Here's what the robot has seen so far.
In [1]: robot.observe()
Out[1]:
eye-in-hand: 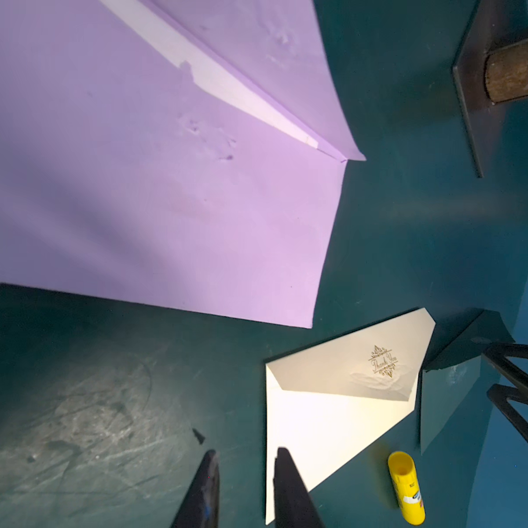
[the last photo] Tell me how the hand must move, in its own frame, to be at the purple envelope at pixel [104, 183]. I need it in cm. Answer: left: 5.4 cm, up: 6.8 cm and forward: 5.3 cm
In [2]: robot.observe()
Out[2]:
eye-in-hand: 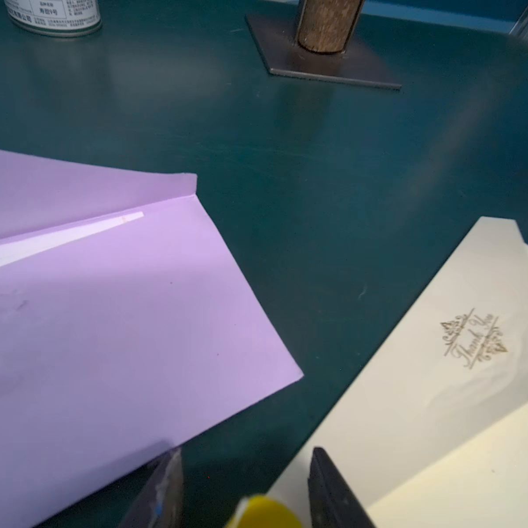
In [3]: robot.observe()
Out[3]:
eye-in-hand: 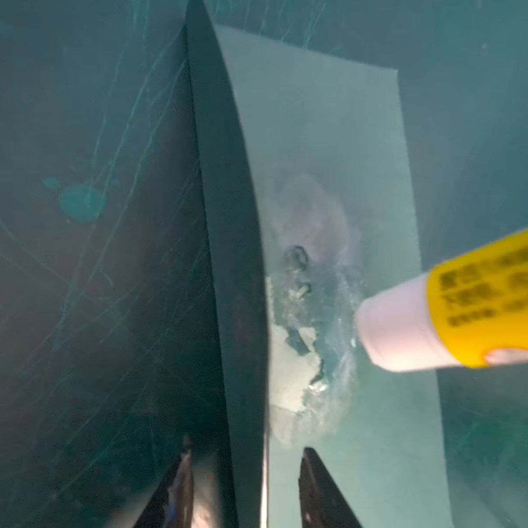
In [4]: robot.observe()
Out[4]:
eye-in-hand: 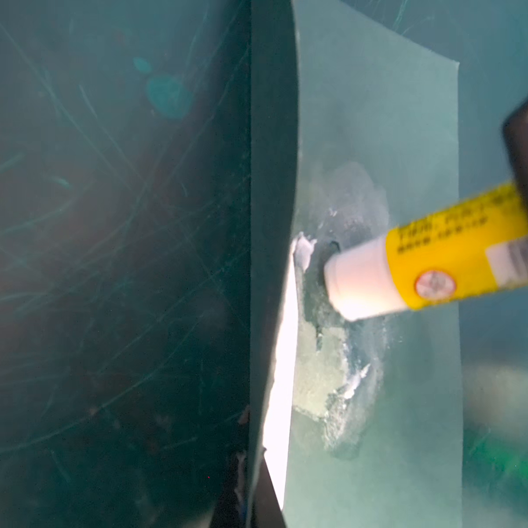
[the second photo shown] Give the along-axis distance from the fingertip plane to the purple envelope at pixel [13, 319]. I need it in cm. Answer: 3.1 cm
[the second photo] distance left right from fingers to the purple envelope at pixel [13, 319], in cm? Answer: left: 8.8 cm
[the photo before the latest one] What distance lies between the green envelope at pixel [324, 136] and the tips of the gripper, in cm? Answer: 11.8 cm
